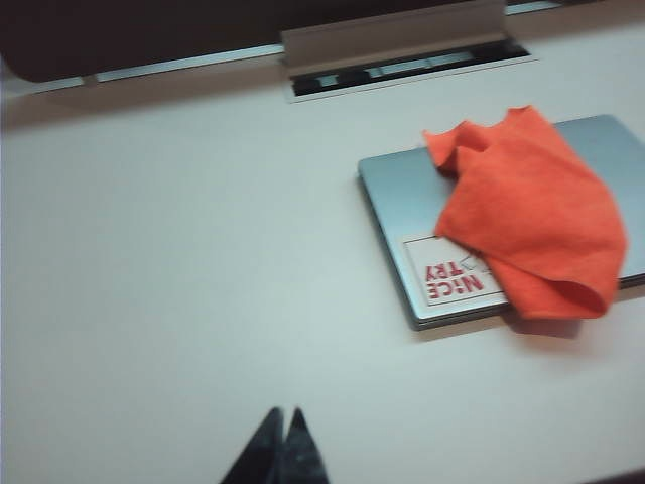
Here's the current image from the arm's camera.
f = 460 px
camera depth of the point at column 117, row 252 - 498 mm
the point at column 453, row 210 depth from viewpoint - 447 mm
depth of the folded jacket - No folded jacket visible
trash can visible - No
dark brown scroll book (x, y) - Can't see any dark brown scroll book
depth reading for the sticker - 421 mm
